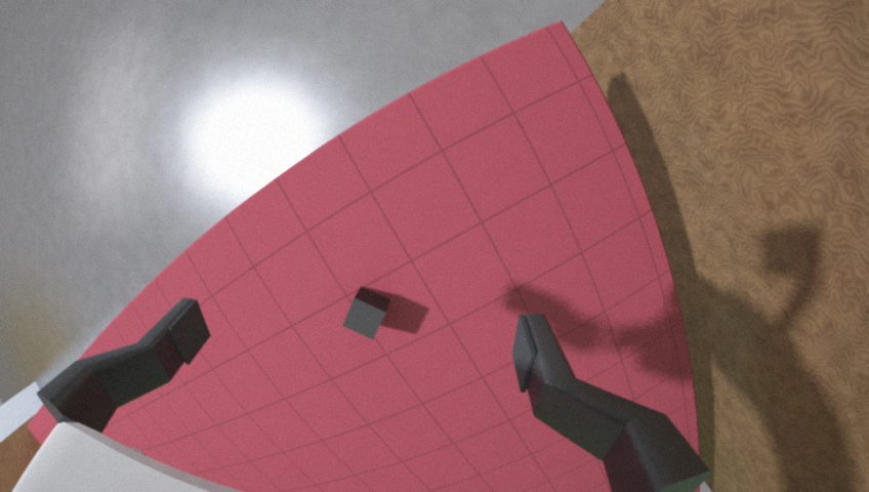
What's the vertical misalignment between the gripper heading and the spot at [177, 387], seen in the wrist cam?
(A) 5.7 inches up
(B) 5.7 inches down
B
Do you know how far the fingertips are from the block?
(A) 9.8 inches
(B) 3.5 inches
(C) 5.9 inches
(D) 16.4 inches
B
Is the spot at [281, 444] on the gripper's right or left side?
(A) left
(B) right
A
does the spot at [676, 11] fall within 20 inches of gripper tips
(A) Yes
(B) No
A
Is the spot at [177, 387] on the gripper's right or left side?
(A) left
(B) right
A
Measured only along the gripper's pointing direction, how far away from the fingertips is the spot at [281, 444]?
(A) 4.2 inches
(B) 2.5 inches
B
Tell me whether the jaws would still fall short of the spot at [177, 387] once pushed 1 inch along their axis.
(A) No
(B) Yes
B
